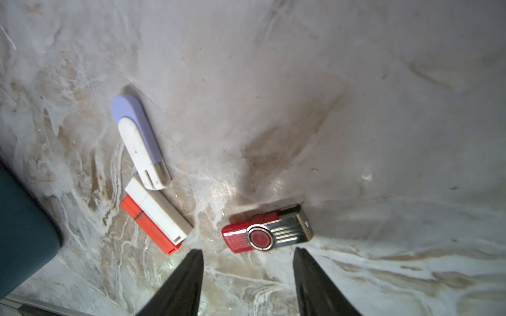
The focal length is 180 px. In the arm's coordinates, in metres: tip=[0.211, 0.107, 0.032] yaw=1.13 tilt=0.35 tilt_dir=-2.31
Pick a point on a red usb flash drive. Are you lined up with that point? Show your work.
Red usb flash drive: at (262, 232)
Where the gripper would land: (256, 243)
Error right in the image ≈ 0.003 m
Error up in the image ≈ 0.009 m
Image right, in the arm's axes = (cos(yaw), sin(yaw)) = (cos(1.13), sin(1.13)) = (0.427, 0.904)
Image up, in the arm's axes = (-sin(yaw), cos(yaw)) = (-0.904, 0.427)
Move = error right × image right + error up × image up = 0.003 × (0.427, 0.904) + 0.009 × (-0.904, 0.427) = (-0.007, 0.007) m
Target = tip + move = (0.211, 0.107) + (-0.007, 0.007) = (0.204, 0.114) m
Length of the move = √((-0.007)² + 0.007²) = 0.010 m
Lined up (within 0.02 m)? 0.010 < 0.02, so yes
